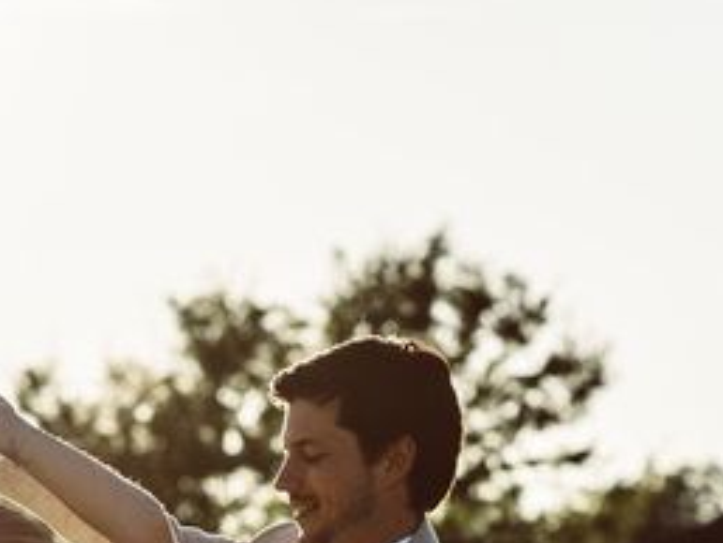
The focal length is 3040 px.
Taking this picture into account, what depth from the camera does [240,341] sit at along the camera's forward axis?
1448 inches

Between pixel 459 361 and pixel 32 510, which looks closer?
pixel 32 510

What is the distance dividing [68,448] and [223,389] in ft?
103

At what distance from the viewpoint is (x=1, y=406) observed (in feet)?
17.2

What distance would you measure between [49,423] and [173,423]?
217 cm

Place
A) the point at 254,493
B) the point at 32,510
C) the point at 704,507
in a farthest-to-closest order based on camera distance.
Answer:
the point at 704,507
the point at 254,493
the point at 32,510

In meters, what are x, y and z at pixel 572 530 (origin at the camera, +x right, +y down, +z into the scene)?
(2.55, 3.14, 36.91)

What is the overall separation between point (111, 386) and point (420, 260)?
13.8 feet

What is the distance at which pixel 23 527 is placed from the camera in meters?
5.41

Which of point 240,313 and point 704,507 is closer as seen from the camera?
point 240,313

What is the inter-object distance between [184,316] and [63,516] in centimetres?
3171

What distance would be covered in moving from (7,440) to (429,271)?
32.3 m

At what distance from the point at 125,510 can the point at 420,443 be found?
707 mm

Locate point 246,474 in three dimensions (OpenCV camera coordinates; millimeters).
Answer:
(-1330, 2340, 35029)

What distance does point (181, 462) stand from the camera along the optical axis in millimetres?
35397

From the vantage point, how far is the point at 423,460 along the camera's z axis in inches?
223

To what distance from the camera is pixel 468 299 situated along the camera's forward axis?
3700 centimetres

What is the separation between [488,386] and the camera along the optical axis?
120ft

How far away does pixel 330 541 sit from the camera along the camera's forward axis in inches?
220

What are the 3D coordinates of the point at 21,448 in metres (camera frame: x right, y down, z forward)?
(-0.58, 0.30, 5.17)

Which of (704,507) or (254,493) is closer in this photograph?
(254,493)

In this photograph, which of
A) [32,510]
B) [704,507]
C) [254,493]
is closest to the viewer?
[32,510]

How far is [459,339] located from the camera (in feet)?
121
